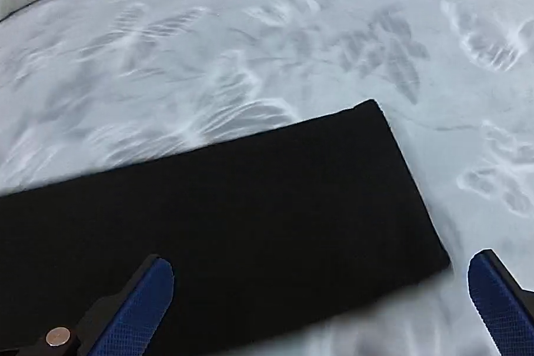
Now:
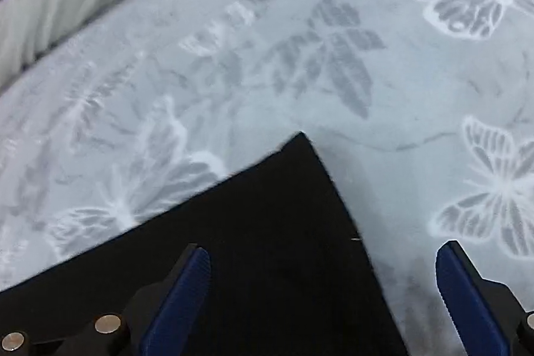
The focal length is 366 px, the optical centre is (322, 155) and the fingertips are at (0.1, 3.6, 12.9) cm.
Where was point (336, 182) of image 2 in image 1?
[396, 140]
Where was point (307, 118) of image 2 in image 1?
[370, 93]
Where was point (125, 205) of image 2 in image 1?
[193, 127]
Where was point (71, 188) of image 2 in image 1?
[123, 106]
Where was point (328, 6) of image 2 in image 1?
[385, 16]
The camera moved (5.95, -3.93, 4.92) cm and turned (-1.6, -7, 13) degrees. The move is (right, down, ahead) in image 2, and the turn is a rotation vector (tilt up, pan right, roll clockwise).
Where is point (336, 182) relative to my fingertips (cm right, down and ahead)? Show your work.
Match in image 1: (396, 140)
Lens distortion: small
Corrected for the turn = (396, 140) rotated by (1.6, 7, -13) degrees = (437, 107)
Shift in x = 437 − 336 = 101 px
Pixels from centre = 437 − 322 = 115 px
Depth = (focal length × move right − pixels from centre × move ahead) ÷ shift = (366 × 5.95 − 115 × 4.92) ÷ 101 = (2177.7 − 565.8) ÷ 101 = 1611.9 ÷ 101 = 16.0 cm
Right of the camera = (x − centre x) × depth ÷ focal length = (336 − 322) × 16.0 ÷ 366 = 0.6 cm
Down from the camera = (y − centre y) × depth ÷ focal length = (182 − 155) × 16.0 ÷ 366 = 1.2 cm
From the fingertips = (right, down, depth) − fingertips = (0.6, 1.2, 16.0) − (0.1, 3.6, 12.9) = (0.5, -2.4, 3.1) cm
Between the fingers? no
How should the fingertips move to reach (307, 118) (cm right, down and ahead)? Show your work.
Match in image 1: (370, 93)
Lens distortion: small
Corrected for the turn = (370, 93) rotated by (1.6, 7, -13) degrees = (400, 66)
Shift in x = 400 − 307 = 93 px
Pixels from centre = 400 − 322 = 78 px
Depth = (focal length × move right − pixels from centre × move ahead) ÷ shift = (366 × 5.95 − 78 × 4.92) ÷ 93 = (2177.7 − 383.76) ÷ 93 = 1793.94 ÷ 93 = 19.3 cm
Right of the camera = (x − centre x) × depth ÷ focal length = (307 − 322) × 19.3 ÷ 366 = -0.8 cm
Down from the camera = (y − centre y) × depth ÷ focal length = (118 − 155) × 19.3 ÷ 366 = -2.0 cm
From the fingertips = (right, down, depth) − fingertips = (-0.8, -2.0, 19.3) − (0.1, 3.6, 12.9) = (-0.9, -5.6, 6.4) cm
Between the fingers? no
